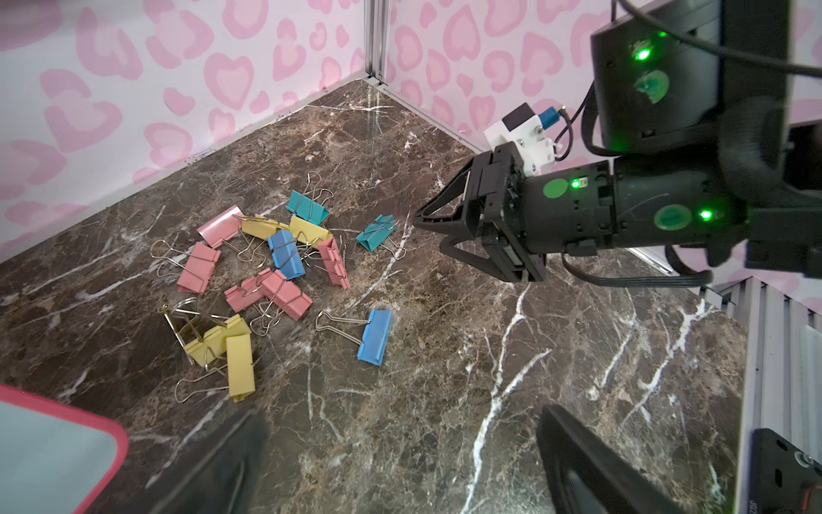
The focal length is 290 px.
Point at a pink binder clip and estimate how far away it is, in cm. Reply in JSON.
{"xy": [284, 293], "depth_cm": 29.3}
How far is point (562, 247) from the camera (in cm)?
19.9
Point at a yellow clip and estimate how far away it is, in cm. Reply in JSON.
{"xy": [241, 363], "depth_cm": 26.1}
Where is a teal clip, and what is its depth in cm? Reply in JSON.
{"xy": [381, 229], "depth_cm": 36.6}
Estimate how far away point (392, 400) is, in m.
0.281
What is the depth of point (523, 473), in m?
0.263
